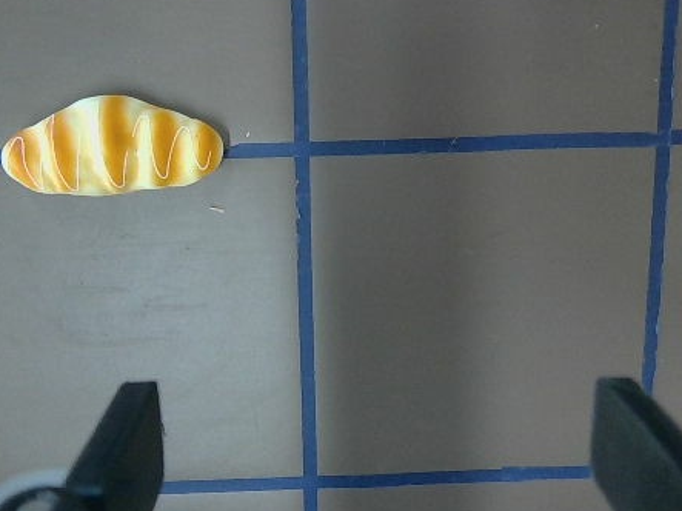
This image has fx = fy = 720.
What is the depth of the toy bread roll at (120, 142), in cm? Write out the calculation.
Actual size ≈ 13.6 cm
Edge pixels: (0, 157), (217, 131)
Size in pixels = √((217 − 0)² + (157 − 131)²) = 219 px
Depth = focal length × actual size ÷ size in pixels = 720 × 13.6 ÷ 219 = 44.7 cm
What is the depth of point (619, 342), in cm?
49.7
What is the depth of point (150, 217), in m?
0.47
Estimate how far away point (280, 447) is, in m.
0.51
